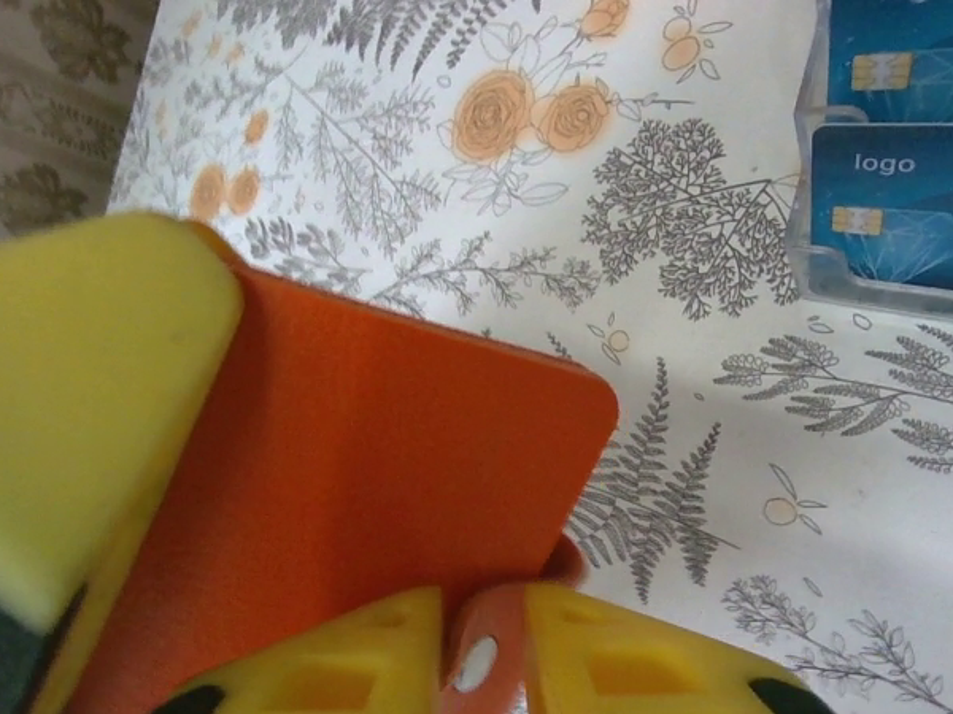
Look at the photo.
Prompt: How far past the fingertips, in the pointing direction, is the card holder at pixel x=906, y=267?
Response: Roughly 82 mm.

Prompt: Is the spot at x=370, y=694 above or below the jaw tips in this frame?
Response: Below.

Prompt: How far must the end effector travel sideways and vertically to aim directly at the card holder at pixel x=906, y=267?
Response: 107 mm right; 32 mm up.

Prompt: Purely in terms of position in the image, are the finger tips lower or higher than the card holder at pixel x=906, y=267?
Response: Lower.

